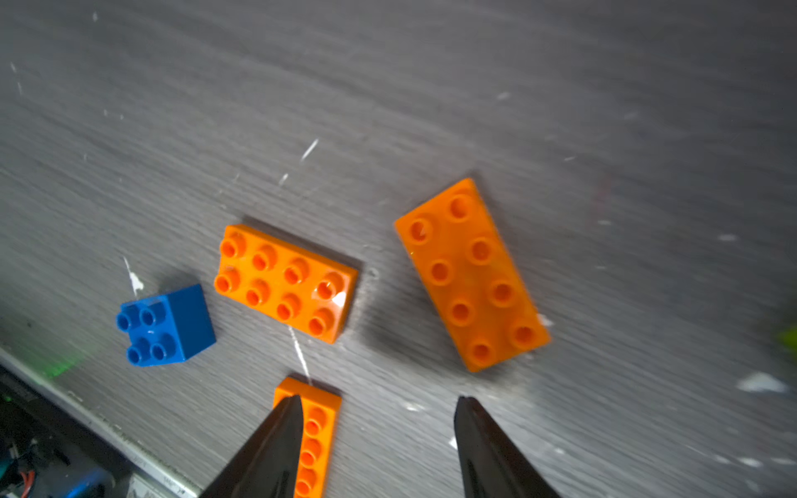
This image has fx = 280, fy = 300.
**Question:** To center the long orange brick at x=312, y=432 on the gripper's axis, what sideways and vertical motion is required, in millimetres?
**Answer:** 35 millimetres to the left; 39 millimetres down

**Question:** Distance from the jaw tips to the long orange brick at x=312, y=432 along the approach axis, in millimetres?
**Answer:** 17 millimetres

